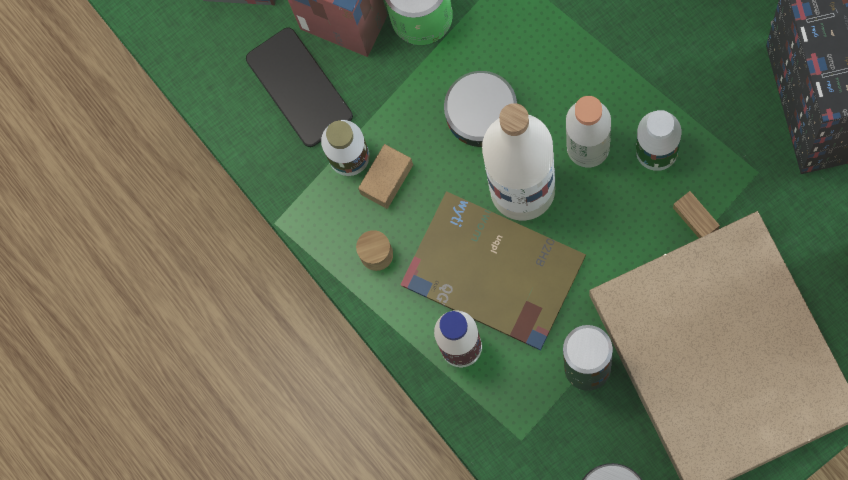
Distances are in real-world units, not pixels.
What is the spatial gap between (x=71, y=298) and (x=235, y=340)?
263mm

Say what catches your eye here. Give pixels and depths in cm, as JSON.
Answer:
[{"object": "bottle", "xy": [588, 132], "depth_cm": 223.4}]

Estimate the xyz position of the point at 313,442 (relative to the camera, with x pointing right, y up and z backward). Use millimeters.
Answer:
(-164, -301, -3004)

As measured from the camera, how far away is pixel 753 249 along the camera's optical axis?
228.1 centimetres

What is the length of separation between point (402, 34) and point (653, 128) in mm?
334

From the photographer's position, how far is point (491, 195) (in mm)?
2330

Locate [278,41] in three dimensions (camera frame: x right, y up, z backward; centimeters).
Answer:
(-17.3, 23.7, -241.1)

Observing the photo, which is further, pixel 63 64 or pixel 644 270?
pixel 63 64

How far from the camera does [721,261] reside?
7.484 feet

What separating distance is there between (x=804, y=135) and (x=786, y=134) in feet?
0.322

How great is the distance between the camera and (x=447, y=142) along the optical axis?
7.794 ft

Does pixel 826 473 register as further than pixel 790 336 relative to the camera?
Yes

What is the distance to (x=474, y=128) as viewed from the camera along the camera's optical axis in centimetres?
234.0

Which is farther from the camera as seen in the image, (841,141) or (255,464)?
(255,464)

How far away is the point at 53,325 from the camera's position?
3.074m

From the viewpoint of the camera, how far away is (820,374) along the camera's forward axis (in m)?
2.245

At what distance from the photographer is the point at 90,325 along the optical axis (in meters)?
3.069

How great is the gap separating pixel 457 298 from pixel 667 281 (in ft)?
0.790
